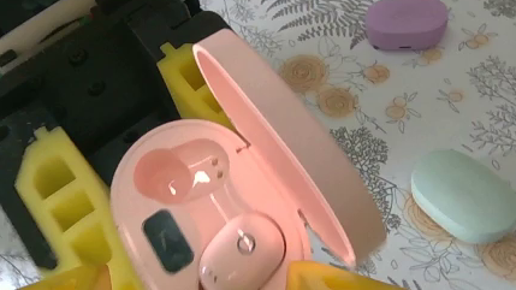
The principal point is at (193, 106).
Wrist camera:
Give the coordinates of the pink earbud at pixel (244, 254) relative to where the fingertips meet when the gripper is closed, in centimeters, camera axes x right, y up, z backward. (1.0, 0.3, -1.1)
